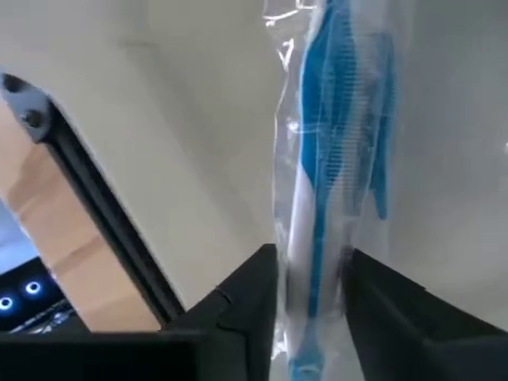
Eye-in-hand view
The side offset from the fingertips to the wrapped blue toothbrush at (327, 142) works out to 0.2 cm to the right.
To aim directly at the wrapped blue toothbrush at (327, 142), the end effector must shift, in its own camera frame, up.
